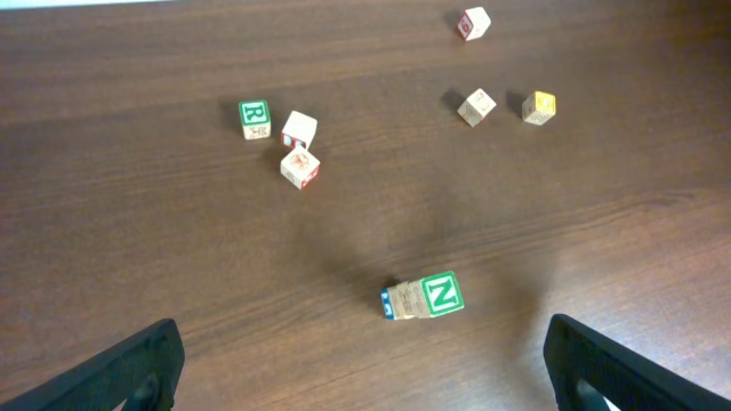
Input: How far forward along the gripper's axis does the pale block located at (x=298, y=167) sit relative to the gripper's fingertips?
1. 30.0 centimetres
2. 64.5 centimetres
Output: 1.
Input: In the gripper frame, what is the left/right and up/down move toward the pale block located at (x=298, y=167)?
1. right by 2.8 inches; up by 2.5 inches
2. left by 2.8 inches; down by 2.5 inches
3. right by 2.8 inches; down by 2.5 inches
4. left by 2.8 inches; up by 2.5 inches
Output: 2.
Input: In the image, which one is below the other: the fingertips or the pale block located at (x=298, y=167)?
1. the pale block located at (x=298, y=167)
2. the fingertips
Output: 2.
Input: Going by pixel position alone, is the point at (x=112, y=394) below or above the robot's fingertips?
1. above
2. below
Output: 2.
